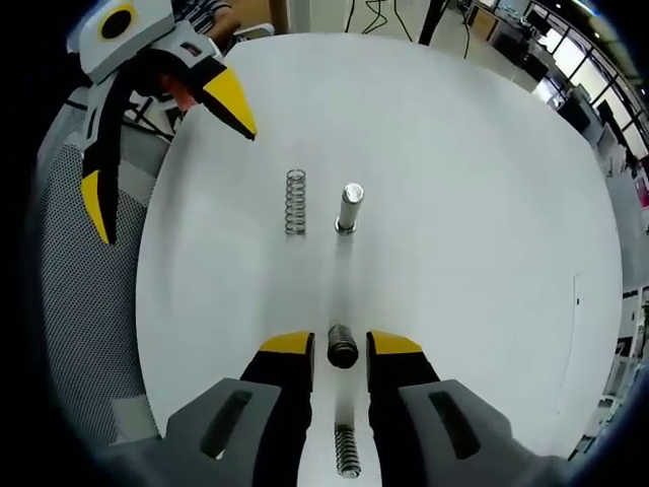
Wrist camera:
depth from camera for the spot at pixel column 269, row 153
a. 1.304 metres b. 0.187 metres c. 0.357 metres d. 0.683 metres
b.
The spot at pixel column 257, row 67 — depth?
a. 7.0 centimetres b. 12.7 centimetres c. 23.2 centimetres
c.
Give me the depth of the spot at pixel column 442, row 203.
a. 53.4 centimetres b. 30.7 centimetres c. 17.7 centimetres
c.
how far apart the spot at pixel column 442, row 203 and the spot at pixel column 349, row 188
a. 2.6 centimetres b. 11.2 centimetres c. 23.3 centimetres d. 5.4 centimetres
b.
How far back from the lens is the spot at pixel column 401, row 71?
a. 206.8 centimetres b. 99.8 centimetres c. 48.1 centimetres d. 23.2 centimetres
d.
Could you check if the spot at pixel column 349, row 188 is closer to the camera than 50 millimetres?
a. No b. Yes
a.
